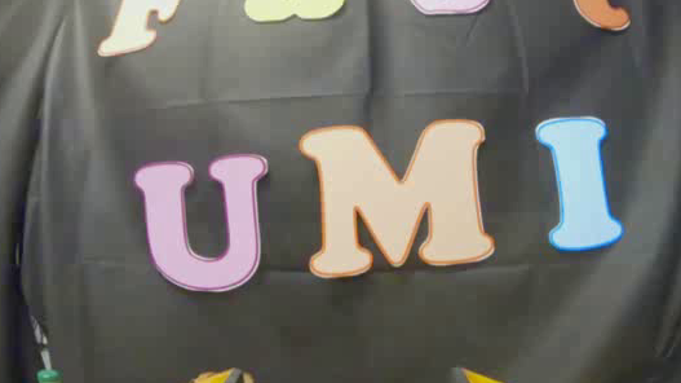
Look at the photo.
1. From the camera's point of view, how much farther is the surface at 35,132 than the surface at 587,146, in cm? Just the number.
12.2
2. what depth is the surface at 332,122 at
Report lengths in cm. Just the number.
75.7
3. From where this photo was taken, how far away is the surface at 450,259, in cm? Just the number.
71.1
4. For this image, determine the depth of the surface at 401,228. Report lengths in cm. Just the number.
72.5
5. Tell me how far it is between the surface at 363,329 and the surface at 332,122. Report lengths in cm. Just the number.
42.8
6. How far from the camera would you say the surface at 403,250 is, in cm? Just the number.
72.0
